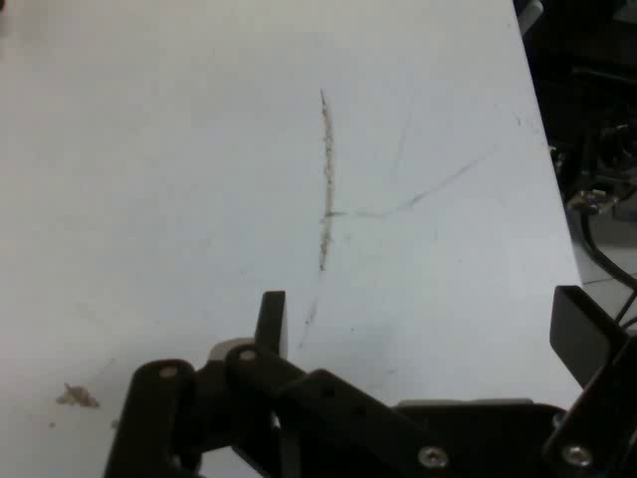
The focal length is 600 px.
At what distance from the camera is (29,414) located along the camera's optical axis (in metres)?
0.26

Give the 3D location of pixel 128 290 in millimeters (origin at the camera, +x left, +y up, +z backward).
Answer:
(88, -24, -280)

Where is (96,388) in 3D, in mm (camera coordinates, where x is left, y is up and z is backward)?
(97, -65, -263)

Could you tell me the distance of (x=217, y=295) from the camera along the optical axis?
28.6cm

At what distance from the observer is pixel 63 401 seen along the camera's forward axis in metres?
0.26

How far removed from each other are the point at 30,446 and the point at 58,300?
0.205 feet

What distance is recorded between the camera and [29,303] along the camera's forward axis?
0.27m

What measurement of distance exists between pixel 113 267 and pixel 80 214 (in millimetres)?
31

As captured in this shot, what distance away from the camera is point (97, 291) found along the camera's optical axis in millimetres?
277

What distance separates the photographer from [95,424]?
258 mm

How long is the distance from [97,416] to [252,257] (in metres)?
0.10

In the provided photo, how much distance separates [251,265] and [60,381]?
3.84 inches

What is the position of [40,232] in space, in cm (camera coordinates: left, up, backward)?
(13.0, 0.3, -28.2)

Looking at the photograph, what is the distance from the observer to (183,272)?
28.7cm

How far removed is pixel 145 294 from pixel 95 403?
0.169 ft

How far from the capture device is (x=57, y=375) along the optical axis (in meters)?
0.26

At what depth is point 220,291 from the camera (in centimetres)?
28.7

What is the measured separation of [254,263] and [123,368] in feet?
0.25
